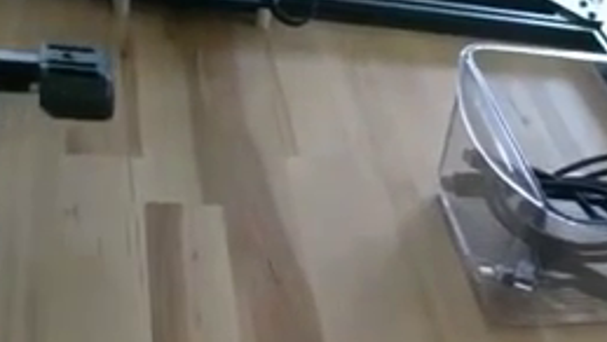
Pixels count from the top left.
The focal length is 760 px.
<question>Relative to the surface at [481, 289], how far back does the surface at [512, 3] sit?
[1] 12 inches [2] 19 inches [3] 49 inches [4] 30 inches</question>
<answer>[1]</answer>
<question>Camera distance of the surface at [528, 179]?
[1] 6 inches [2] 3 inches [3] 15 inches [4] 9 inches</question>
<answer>[3]</answer>
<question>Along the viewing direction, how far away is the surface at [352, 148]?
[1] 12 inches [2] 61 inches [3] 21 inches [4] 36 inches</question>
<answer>[3]</answer>
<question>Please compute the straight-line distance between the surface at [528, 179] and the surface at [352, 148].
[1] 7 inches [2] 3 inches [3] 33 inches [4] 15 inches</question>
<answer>[1]</answer>
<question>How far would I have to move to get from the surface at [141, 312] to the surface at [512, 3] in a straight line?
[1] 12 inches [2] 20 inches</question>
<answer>[2]</answer>
